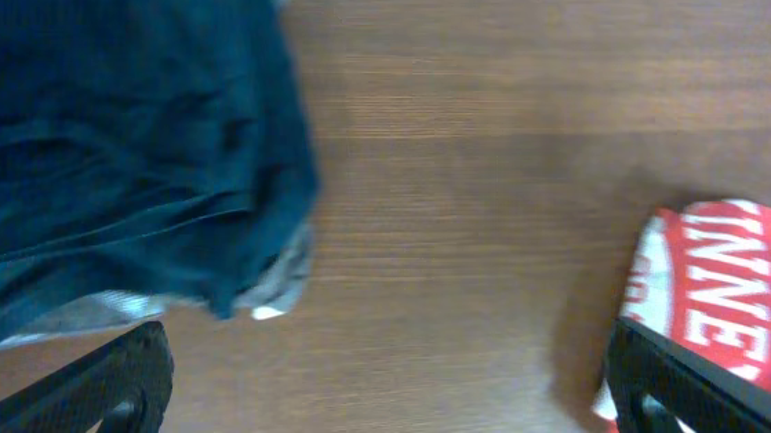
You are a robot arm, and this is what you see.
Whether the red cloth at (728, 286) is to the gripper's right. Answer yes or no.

Yes

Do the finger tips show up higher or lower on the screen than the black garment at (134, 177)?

The finger tips are lower in the photo.

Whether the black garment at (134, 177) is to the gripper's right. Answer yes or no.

No

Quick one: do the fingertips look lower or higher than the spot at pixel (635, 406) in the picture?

The fingertips are higher in the picture.

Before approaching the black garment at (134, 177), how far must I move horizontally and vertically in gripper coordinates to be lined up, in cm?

Move 13.8 cm to the left and 2.9 cm down.

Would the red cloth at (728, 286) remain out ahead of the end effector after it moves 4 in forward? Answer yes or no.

Yes

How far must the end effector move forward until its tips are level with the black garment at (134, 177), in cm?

The black garment at (134, 177): 14.6 cm.

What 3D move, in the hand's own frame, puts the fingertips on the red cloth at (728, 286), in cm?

The TCP reaches the red cloth at (728, 286) after a tool-frame translation of 21.3 cm to the right, 10.7 cm down and 15.3 cm forward.

